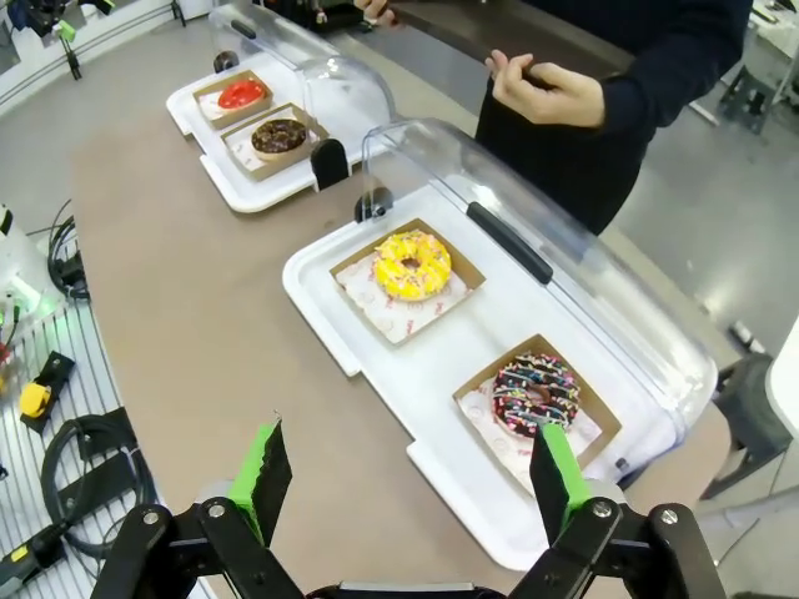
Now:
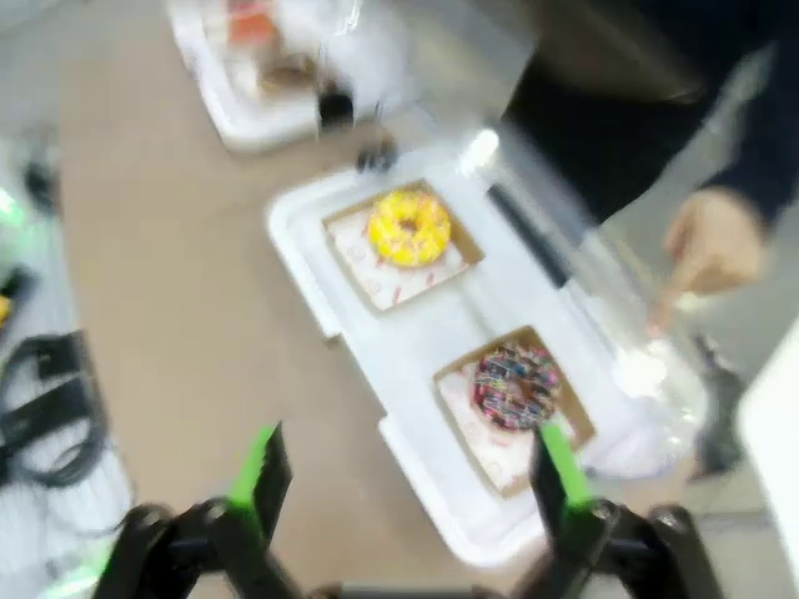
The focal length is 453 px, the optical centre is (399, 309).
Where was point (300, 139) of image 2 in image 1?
[300, 196]
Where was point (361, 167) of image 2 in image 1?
[359, 218]
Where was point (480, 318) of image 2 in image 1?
[490, 336]
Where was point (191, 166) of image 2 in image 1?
[204, 241]
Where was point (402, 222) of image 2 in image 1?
[404, 261]
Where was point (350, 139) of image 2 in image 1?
[346, 193]
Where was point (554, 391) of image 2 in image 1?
[573, 392]
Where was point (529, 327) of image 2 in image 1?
[538, 336]
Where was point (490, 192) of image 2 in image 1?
[468, 212]
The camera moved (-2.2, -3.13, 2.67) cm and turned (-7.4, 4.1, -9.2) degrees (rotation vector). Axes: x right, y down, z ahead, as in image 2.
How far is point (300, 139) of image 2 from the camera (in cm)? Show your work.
Match in image 1: (300, 196)
Lens distortion: too large to triangulate
Depth ≈ 58.3 cm
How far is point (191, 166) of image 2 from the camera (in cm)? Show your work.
Match in image 1: (204, 241)
Lens distortion: too large to triangulate
Depth ≈ 54.3 cm
